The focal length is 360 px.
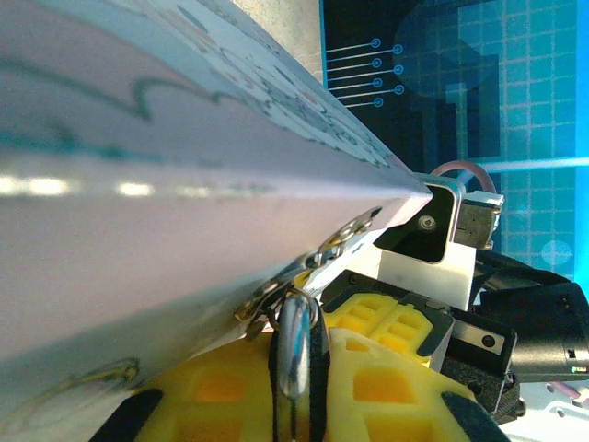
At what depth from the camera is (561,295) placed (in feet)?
0.733

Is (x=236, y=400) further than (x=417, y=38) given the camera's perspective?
No

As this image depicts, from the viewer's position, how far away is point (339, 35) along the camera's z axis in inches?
27.01

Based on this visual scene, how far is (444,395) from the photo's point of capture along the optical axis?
0.061 meters

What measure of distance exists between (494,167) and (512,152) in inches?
1.41

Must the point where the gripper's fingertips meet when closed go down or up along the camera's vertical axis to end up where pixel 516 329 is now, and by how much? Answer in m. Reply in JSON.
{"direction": "down", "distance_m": 0.034}

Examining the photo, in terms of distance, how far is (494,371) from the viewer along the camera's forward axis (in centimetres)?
17.2

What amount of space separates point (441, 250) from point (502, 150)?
0.537m

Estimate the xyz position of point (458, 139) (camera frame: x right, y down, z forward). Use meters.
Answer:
(0.294, -0.145, 0.637)

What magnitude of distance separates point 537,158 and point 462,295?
0.542m

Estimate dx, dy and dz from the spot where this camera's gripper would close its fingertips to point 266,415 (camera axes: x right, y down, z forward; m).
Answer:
(-0.006, -0.001, -0.032)

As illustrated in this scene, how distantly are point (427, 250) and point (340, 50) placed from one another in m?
0.610

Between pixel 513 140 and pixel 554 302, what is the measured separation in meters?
0.480

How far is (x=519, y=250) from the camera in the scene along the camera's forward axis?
0.623m

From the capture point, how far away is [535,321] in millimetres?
220

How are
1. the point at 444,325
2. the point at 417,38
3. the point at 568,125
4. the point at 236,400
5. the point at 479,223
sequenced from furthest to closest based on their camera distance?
the point at 417,38, the point at 568,125, the point at 479,223, the point at 444,325, the point at 236,400

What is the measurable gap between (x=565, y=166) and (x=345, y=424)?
702 millimetres

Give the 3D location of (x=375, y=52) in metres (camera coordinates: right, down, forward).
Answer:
(0.151, -0.314, 0.668)

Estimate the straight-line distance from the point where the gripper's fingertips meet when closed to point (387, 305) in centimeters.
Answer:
8.6

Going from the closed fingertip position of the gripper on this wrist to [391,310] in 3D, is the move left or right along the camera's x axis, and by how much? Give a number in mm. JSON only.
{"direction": "right", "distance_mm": 43}

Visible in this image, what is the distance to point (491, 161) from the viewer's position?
0.622 m

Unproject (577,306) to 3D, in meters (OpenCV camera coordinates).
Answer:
(0.171, 0.052, 0.214)

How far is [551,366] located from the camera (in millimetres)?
213

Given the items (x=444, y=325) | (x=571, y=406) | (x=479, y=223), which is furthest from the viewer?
(x=571, y=406)

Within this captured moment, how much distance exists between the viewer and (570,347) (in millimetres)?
208

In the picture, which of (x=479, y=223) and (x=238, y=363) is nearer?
(x=238, y=363)

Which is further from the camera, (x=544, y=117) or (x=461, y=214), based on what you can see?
(x=544, y=117)
